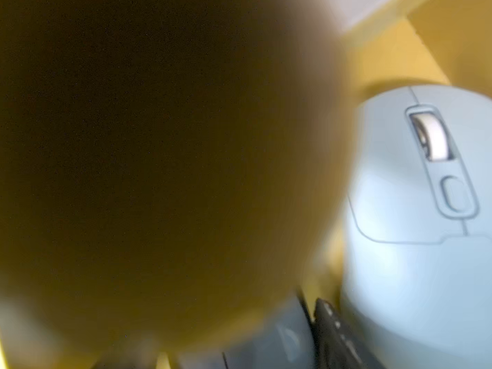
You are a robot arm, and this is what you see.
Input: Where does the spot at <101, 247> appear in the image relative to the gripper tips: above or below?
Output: Above.
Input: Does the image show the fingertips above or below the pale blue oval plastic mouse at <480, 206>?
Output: Below.
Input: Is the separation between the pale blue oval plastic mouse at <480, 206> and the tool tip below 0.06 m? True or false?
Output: False.
